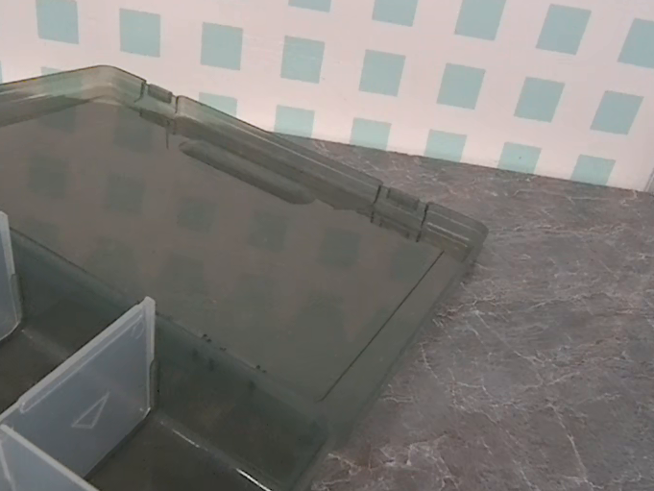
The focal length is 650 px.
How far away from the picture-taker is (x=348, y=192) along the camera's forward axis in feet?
1.297

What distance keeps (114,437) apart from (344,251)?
0.164m

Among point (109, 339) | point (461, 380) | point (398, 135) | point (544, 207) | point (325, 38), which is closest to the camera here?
point (109, 339)

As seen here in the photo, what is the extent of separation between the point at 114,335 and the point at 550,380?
0.206 meters

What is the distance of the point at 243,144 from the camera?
16.56 inches

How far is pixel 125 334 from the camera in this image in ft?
0.694

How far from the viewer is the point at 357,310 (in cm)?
31.9

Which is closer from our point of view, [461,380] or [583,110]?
[461,380]

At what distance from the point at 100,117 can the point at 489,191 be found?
0.263 metres

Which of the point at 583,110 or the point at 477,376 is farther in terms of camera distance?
the point at 583,110

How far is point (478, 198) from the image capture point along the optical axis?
17.29 inches

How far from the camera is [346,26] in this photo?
467 mm

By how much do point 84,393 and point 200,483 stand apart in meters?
0.054

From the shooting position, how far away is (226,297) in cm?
31.5

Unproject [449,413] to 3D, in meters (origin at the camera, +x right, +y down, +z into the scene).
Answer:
(0.053, 0.069, 0.283)

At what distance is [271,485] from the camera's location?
0.763 feet

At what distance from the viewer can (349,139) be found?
0.513 m

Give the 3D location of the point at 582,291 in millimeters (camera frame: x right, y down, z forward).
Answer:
(145, 24, 372)

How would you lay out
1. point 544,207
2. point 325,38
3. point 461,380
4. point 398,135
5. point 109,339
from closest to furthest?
point 109,339 < point 461,380 < point 544,207 < point 325,38 < point 398,135

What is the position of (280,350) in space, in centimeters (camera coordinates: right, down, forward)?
(-2.1, 4.4, 29.1)

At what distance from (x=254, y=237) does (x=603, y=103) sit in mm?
299

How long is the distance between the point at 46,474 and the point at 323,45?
0.369 m
